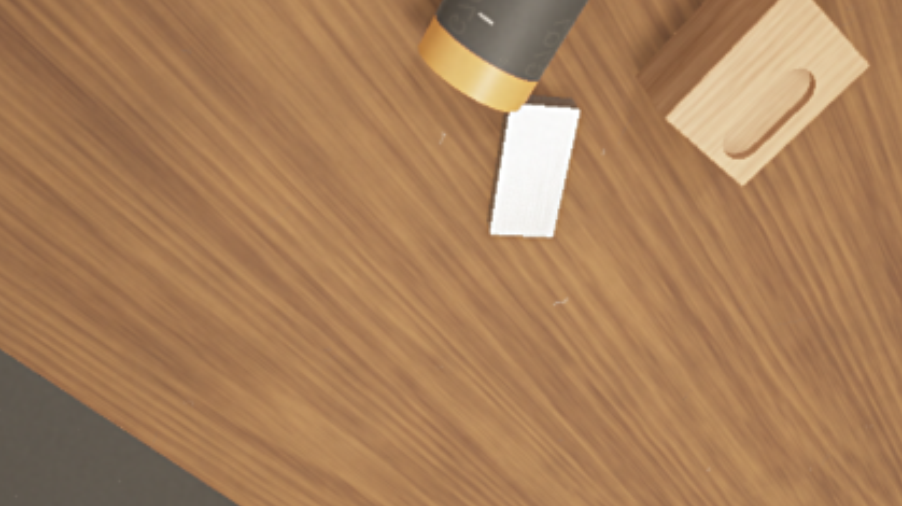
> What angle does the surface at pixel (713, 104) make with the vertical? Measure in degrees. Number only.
90
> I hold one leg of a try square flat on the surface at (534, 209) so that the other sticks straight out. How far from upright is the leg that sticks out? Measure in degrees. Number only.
0
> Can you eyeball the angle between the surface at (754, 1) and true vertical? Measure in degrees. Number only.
0
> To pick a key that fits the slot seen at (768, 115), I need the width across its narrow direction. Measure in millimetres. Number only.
19
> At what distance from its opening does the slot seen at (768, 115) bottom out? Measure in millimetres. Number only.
6
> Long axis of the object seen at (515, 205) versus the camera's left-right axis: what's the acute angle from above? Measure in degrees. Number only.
83
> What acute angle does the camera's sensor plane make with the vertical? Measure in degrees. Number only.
56
